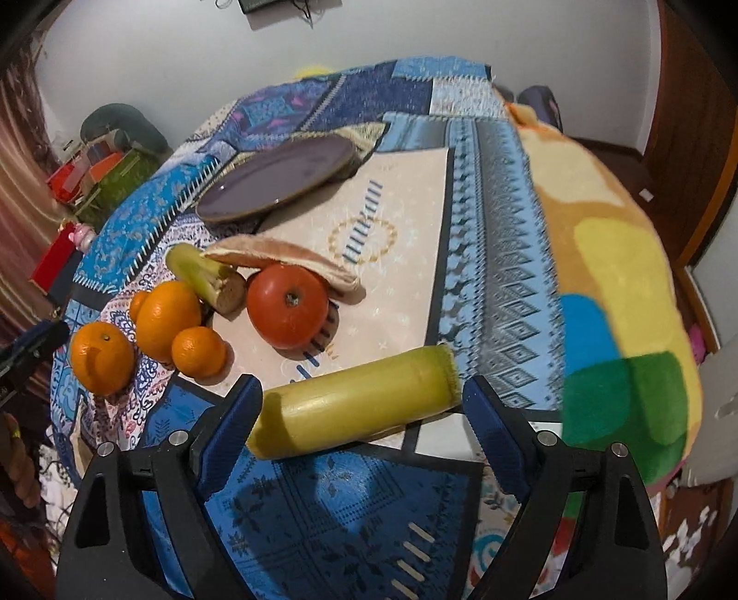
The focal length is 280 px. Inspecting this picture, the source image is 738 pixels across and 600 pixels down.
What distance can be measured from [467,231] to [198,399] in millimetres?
227

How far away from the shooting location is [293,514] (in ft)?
0.36

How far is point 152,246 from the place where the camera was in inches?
11.30

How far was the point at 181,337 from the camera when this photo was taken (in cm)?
15.5

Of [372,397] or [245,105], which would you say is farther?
[245,105]

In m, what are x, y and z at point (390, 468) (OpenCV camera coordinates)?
(0.015, 0.080, 0.124)

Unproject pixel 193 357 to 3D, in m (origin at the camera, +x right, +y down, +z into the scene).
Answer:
(-0.102, 0.032, 0.152)

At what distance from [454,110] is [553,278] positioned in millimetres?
345

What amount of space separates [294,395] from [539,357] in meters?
0.14

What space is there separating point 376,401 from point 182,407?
0.14 metres

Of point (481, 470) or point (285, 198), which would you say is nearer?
point (481, 470)

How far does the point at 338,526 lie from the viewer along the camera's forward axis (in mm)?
104

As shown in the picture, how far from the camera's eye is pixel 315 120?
415mm

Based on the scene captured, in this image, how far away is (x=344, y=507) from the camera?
4.37 inches

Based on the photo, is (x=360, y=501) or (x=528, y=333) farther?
(x=528, y=333)

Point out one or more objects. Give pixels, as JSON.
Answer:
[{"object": "colourful blanket", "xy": [613, 295]}]

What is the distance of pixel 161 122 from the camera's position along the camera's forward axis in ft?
3.38

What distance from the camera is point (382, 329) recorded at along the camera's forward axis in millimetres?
171
